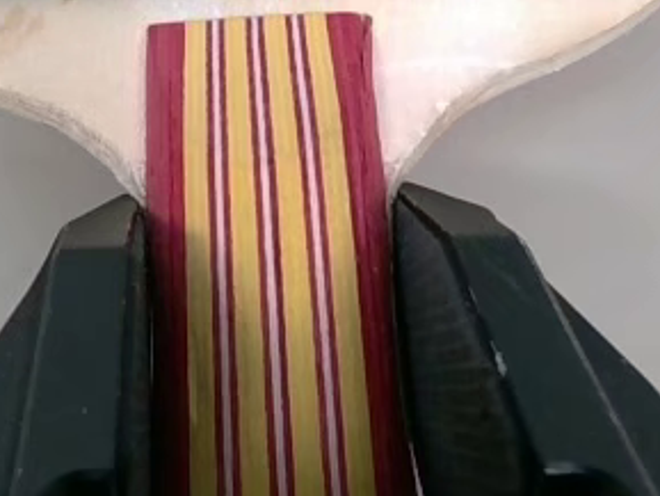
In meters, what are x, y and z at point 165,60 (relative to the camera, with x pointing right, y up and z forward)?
(-0.017, 0.020, 0.093)

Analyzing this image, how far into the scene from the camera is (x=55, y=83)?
0.317 ft

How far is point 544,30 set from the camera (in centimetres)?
10.4

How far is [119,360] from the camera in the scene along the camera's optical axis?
0.065 meters

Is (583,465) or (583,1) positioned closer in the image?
(583,465)

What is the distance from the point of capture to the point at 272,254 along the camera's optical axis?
3.29 inches

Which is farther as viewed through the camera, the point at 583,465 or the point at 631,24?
the point at 631,24

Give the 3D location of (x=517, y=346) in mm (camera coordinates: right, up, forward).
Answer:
(13, -7, 70)

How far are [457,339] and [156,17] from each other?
0.163 feet

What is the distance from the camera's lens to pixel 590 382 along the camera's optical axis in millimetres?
70

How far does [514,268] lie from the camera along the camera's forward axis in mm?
75

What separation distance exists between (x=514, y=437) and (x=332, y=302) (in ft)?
0.074

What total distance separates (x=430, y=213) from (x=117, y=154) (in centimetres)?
3.3

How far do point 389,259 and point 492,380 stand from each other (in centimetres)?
2.3

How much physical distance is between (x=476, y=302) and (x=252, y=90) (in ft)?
0.108

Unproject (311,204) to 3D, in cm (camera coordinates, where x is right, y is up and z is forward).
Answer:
(-0.2, 0.4, 8.6)

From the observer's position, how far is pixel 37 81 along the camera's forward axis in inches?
3.81

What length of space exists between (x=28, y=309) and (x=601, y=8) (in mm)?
73

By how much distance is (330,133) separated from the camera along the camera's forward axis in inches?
3.52

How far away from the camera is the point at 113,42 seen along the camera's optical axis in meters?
0.097
